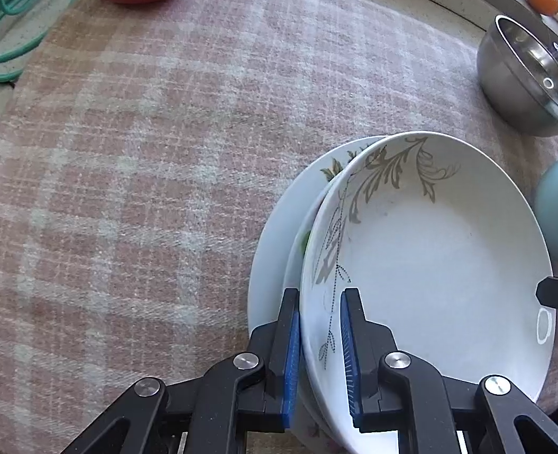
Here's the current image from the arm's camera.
By my estimate, pixel (x=513, y=346) is 156 mm from the camera.
Pixel (x=484, y=242) is at a depth of 178 mm.
From the lens, pixel (x=424, y=162) is about 162 mm away.
The distance between the camera and pixel (x=472, y=74) comes out to 282 mm.
